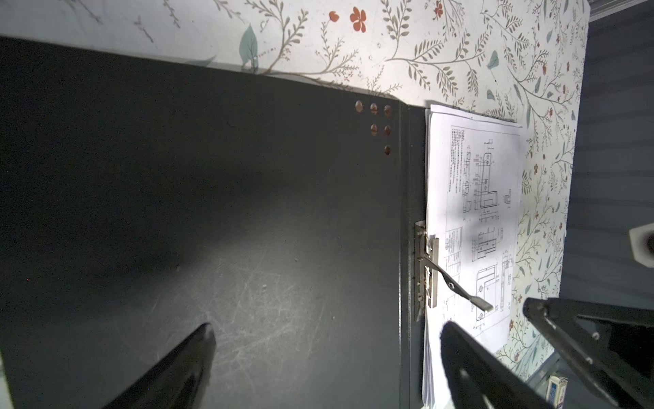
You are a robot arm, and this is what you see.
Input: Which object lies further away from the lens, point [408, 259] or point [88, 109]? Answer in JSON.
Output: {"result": "point [408, 259]"}
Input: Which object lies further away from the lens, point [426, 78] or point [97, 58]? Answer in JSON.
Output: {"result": "point [426, 78]"}
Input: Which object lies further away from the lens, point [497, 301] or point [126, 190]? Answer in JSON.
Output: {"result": "point [497, 301]"}
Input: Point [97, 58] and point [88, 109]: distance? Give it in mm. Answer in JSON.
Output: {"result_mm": 22}
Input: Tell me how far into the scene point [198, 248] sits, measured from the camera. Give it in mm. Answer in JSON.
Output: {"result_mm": 126}
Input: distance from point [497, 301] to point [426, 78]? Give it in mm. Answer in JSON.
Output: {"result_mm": 303}
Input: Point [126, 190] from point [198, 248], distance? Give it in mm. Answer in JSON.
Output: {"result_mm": 42}
